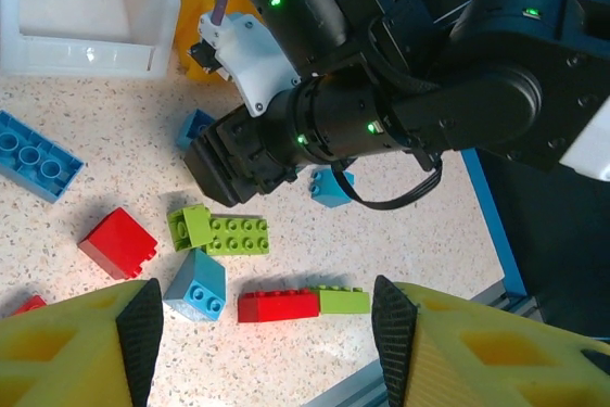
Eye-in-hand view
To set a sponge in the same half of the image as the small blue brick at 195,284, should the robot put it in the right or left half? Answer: left
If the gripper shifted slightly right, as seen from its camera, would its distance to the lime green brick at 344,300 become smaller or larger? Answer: smaller
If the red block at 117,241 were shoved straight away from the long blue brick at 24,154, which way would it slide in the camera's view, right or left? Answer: right
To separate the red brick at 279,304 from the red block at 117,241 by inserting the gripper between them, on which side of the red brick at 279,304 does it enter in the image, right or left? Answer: left
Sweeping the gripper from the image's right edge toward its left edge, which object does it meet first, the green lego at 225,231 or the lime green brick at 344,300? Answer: the lime green brick
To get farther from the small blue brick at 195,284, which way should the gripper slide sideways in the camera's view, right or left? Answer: right
